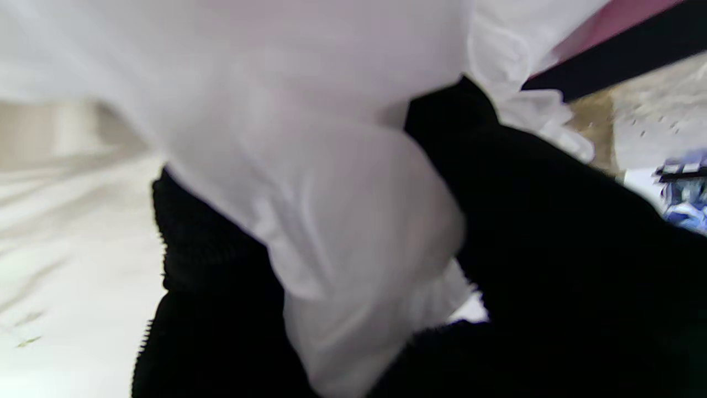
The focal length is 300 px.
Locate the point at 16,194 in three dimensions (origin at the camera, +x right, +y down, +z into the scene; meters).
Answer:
(-0.290, -0.002, 0.263)

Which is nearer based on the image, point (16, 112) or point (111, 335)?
point (16, 112)

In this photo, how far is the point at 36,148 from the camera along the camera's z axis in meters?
0.27

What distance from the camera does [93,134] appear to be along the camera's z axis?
0.29 metres

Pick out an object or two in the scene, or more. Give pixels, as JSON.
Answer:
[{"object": "white gloves", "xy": [331, 182]}]

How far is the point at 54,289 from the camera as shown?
0.28 meters

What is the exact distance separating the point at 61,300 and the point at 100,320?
3.9cm

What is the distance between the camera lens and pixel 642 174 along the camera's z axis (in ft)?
2.87

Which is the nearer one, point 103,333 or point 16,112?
point 16,112

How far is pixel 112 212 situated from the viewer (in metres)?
0.30

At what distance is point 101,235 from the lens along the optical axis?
29.6cm

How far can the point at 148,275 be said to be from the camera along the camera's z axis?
0.32 m

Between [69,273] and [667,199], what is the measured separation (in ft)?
4.60

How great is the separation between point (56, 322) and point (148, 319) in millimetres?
75

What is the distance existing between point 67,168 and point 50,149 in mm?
21

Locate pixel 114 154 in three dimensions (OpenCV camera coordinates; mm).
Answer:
(-229, -43, 299)

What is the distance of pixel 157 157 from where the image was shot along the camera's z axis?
1.048 ft
